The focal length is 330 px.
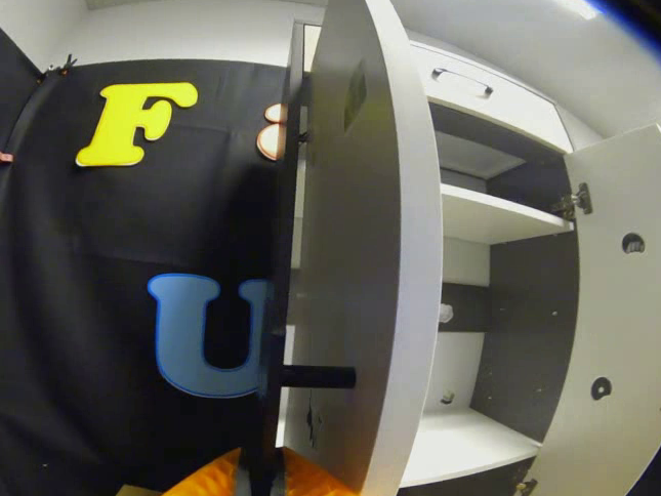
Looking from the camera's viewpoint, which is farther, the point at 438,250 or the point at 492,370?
the point at 492,370

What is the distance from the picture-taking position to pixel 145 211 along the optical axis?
25.61 inches

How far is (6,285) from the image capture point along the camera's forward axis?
49.3cm

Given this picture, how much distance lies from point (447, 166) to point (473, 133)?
20.8 centimetres

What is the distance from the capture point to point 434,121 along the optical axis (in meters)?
0.51

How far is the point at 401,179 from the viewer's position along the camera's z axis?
0.10m

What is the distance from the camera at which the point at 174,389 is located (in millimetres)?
603

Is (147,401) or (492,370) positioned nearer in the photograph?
(147,401)

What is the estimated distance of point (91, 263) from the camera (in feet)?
1.95

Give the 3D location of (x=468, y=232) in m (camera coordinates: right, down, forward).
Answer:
(0.294, -0.047, 0.653)

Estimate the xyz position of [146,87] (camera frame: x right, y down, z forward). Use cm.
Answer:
(-46.7, -53.8, 71.0)

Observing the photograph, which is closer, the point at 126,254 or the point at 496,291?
the point at 126,254

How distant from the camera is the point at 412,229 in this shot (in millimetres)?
97

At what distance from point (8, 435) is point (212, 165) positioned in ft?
3.23

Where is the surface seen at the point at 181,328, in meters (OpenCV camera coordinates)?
(-0.318, 0.193, 0.632)

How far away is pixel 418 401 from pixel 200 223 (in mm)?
680

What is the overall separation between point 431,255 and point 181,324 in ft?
2.18

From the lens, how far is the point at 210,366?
0.64 metres

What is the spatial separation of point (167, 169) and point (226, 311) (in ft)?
1.32

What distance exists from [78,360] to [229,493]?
0.74 m

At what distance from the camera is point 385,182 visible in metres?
0.11
